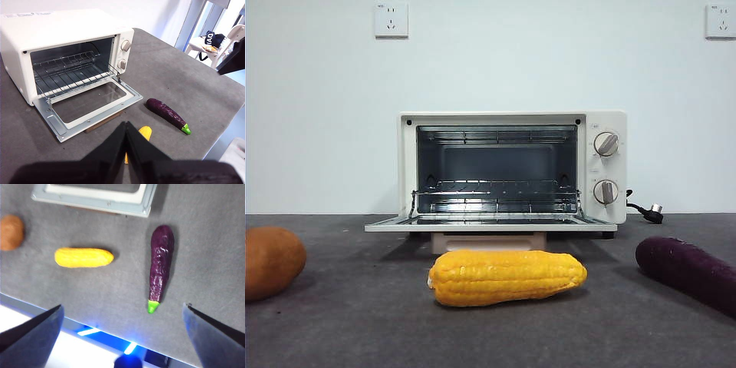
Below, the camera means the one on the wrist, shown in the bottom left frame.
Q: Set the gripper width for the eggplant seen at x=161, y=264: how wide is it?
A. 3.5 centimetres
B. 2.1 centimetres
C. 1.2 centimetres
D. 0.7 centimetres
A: A. 3.5 centimetres
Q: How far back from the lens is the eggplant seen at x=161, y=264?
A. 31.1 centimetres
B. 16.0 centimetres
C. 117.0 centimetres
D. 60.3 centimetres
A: A. 31.1 centimetres
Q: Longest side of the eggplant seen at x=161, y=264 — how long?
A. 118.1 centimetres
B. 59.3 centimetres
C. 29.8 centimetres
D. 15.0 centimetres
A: D. 15.0 centimetres
